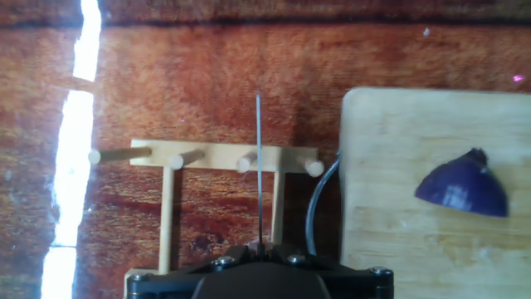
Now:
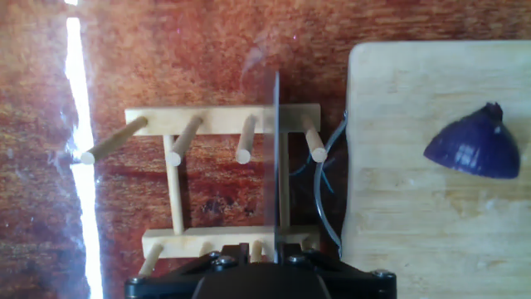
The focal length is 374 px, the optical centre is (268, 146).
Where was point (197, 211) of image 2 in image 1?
[186, 248]
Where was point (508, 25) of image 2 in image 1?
[485, 82]
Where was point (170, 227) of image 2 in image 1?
[155, 264]
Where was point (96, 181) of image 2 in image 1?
[87, 209]
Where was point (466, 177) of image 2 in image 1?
[458, 221]
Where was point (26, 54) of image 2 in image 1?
[46, 82]
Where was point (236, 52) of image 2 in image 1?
[239, 93]
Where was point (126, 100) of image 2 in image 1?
[132, 130]
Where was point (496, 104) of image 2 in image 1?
[481, 149]
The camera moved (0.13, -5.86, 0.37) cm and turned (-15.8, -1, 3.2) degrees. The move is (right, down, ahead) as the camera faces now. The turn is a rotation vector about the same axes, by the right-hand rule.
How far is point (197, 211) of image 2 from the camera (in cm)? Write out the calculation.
Same point in image 1: (186, 248)
Lens distortion: small
With the camera's turn undone = (186, 248) rotated by (15.8, 1, -3.2) degrees = (198, 146)
Parallax in y = 146 - 211 = -65 px
Pixels from centre = 146 - 146 = 0 px
Depth = (focal length * move down - pixels from centre * move ahead) / parallax = (374 * (-5.86) - 0 * 0.37) / (-65) = (-2191.64 - 0) / (-65) = -2191.64 / (-65) = 33.7 cm
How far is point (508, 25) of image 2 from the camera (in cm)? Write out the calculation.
Same point in image 1: (485, 82)
Lens distortion: small
With the camera's turn undone = (485, 82) rotated by (15.8, 1, -3.2) degrees = (508, -48)
Parallax in y = -48 - 25 = -73 px
Pixels from centre = -48 - 146 = -194 px
Depth = (focal length * move down - pixels from centre * move ahead) / parallax = (374 * (-5.86) - (-194) * 0.37) / (-73) = (-2191.64 - (-71.78)) / (-73) = -2119.86 / (-73) = 29.0 cm
